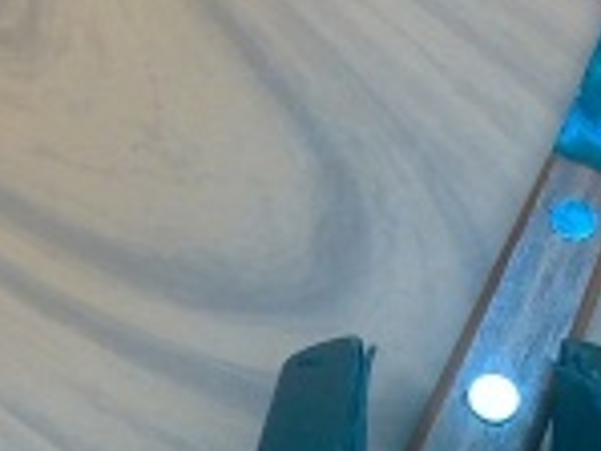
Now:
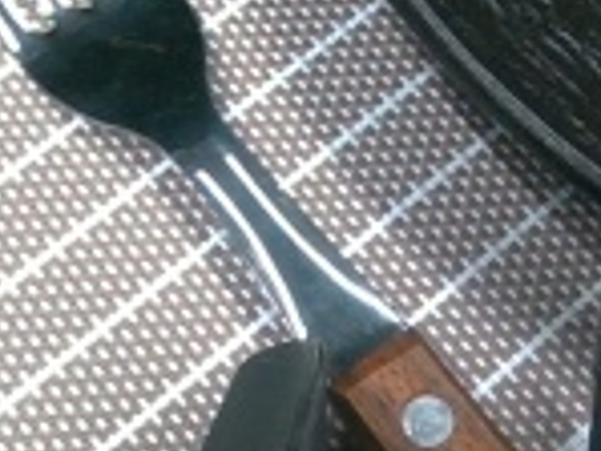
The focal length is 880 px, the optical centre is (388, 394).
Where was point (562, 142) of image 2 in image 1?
out of view
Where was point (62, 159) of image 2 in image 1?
out of view
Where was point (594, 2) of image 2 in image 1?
out of view
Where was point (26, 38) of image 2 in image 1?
out of view
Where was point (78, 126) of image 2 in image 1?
out of view
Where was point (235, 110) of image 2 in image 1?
out of view
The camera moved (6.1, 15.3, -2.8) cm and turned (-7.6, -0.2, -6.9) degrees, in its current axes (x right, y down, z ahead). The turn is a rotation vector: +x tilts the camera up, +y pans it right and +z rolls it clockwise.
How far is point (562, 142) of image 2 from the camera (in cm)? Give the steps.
Same point in image 1: out of view, so can't triangulate
Depth: about 9.6 cm
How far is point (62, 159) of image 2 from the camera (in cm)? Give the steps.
Same point in image 1: out of view, so can't triangulate
Depth: about 11.9 cm
